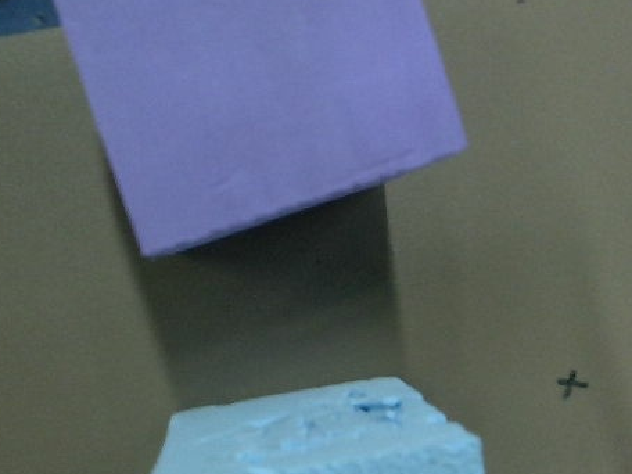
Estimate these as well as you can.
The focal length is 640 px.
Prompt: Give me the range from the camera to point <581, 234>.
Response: 18.1 cm.

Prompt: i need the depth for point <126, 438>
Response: 16.2 cm.

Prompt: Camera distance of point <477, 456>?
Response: 11.3 cm.

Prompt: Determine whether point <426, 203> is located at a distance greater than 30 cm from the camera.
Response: No.

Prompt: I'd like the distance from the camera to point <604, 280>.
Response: 18.2 cm.

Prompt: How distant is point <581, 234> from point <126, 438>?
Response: 13.3 cm.

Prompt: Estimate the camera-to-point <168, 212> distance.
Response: 10.6 cm.

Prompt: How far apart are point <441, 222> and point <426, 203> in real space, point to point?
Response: 0.7 cm.

